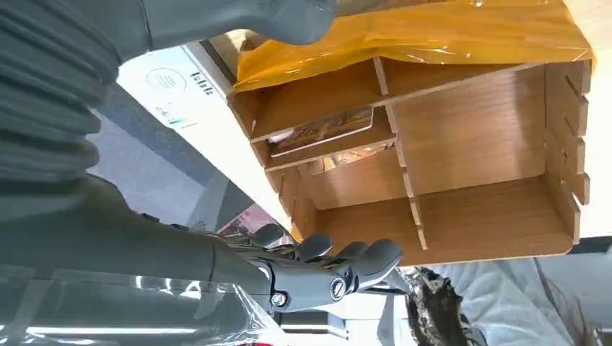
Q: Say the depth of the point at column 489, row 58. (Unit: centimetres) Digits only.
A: 15.9
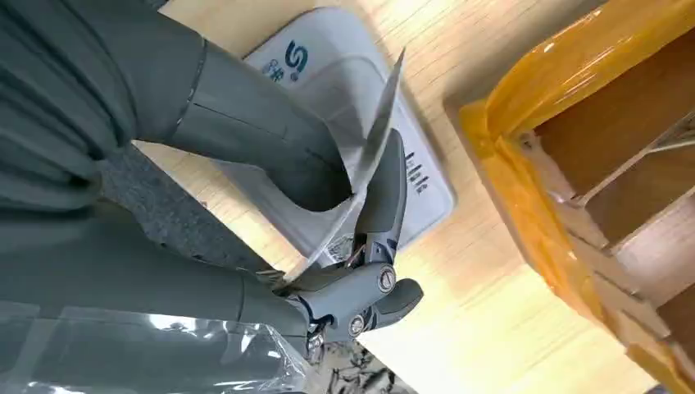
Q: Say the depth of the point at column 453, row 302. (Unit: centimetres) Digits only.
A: 26.8
